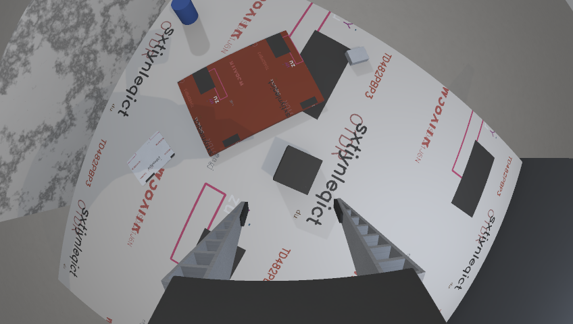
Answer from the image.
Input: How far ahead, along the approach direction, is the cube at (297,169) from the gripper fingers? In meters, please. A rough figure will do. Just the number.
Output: 0.16
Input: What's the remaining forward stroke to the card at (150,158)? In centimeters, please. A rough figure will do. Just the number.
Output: 20
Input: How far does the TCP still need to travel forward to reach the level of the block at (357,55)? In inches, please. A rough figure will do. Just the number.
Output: 10
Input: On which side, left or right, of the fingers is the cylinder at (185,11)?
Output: left
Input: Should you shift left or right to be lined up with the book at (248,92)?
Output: left
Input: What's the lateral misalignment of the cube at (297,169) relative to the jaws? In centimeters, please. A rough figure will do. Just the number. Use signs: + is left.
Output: -1
